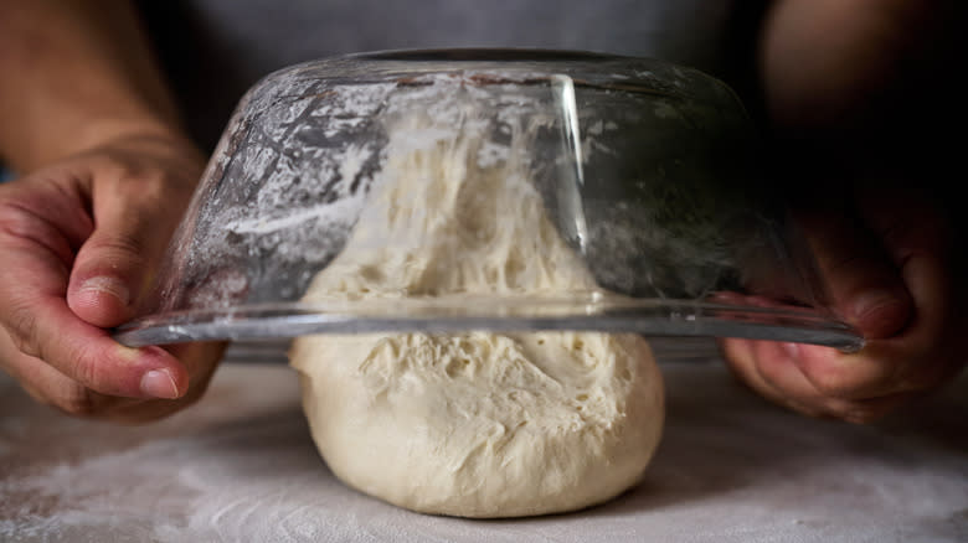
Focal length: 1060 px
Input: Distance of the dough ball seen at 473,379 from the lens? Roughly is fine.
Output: 0.42 meters.
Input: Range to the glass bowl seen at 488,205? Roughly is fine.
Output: 0.37 meters.
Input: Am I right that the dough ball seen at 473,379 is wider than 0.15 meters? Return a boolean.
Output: False
